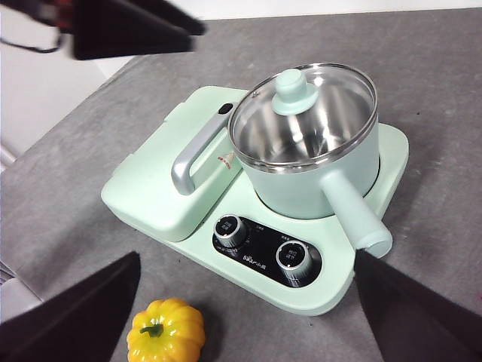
Depth-wise, along the approach, the lid near <310, 113> lies in front of the fingers by 26 centimeters.
To aim the arm at the lid near <310, 113>, jog it 7 centimeters right and 1 centimeter up.
